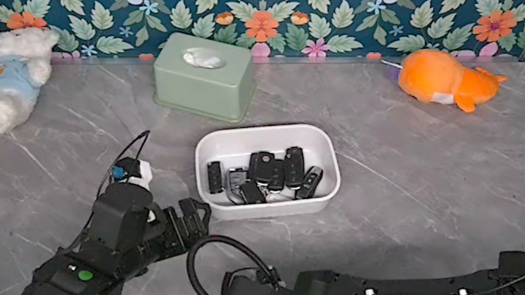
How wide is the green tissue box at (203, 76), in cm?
19.4
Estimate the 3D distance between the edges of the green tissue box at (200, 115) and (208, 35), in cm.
15.7
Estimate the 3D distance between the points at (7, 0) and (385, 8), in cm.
77.0
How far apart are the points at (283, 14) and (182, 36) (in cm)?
21.4
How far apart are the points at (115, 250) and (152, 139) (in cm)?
46.8
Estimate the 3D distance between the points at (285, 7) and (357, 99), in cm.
24.4
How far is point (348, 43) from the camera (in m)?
1.227
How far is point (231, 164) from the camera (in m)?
1.044
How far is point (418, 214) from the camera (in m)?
0.987
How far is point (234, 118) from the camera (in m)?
1.122
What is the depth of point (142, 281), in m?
0.921
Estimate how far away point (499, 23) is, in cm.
119.3
